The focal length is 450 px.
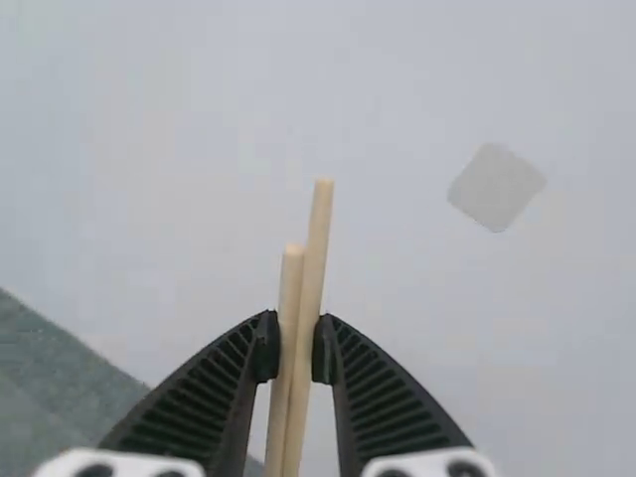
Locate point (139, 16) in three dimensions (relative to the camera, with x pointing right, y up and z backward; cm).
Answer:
(-17.2, 20.3, -41.0)

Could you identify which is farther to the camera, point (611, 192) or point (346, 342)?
point (611, 192)

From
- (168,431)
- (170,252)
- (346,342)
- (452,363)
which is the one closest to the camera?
(168,431)

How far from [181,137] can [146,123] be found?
1.51 inches

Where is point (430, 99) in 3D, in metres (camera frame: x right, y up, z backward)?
(0.082, 0.111, -0.357)

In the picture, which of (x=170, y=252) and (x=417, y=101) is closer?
(x=417, y=101)

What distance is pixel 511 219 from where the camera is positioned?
1.187 ft

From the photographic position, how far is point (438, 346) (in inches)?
16.14

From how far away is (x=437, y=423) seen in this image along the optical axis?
85 mm

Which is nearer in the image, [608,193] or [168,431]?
[168,431]

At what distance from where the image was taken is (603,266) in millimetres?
354

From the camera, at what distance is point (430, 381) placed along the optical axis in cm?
42.2

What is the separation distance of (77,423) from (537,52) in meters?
0.51

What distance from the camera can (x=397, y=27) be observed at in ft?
1.15

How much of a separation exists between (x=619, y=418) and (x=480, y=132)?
27.5 centimetres

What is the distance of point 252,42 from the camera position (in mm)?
386

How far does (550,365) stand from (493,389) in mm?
53

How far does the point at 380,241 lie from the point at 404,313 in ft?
0.23

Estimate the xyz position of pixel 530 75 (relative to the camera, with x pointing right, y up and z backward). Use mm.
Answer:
(150, 122, -334)

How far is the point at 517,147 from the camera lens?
1.139 feet

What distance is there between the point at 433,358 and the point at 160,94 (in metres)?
0.35

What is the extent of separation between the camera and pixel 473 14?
335 mm

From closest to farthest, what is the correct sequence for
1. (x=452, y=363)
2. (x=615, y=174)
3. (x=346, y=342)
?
(x=346, y=342)
(x=615, y=174)
(x=452, y=363)
